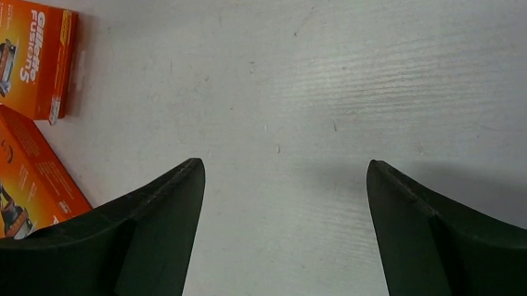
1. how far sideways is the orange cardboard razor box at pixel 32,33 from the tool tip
left: 216 mm
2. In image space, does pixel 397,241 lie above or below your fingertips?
below
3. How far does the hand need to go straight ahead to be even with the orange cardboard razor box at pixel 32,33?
174 mm
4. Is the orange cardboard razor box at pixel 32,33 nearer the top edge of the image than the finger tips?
yes
